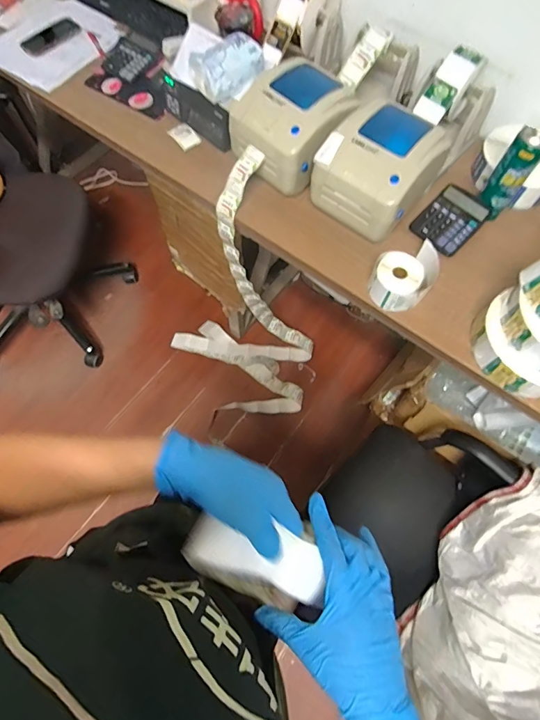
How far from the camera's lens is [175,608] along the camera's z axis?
0.960 feet

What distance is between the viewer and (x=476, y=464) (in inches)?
37.01

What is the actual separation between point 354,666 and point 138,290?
1.547 meters

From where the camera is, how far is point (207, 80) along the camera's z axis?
2.849 ft

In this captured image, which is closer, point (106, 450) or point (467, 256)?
point (106, 450)

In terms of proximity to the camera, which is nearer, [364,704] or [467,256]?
[364,704]

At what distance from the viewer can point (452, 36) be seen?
3.199 ft

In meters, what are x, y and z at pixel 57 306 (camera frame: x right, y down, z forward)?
(-0.689, -0.173, 1.300)

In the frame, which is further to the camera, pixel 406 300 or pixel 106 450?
pixel 406 300

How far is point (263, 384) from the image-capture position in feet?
4.958

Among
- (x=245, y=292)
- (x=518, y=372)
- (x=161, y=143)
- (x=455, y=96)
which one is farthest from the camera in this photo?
(x=245, y=292)

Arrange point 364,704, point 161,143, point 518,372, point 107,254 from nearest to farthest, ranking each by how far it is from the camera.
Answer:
point 364,704 < point 518,372 < point 161,143 < point 107,254

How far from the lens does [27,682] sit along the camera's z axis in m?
0.200

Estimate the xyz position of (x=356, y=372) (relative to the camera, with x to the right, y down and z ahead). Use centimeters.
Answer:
(34.7, 5.2, 160.5)

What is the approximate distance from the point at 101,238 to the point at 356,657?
5.656 ft

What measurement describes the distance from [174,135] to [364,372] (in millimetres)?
1052

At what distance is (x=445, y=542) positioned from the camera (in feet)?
2.943

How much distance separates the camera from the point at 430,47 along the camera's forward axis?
994mm

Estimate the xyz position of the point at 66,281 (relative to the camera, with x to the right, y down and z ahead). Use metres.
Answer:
(-0.624, -0.240, 1.229)

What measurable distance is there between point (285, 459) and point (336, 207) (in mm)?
900

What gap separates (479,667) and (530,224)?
937mm

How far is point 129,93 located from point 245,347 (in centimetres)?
88.1

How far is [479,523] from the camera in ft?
2.768
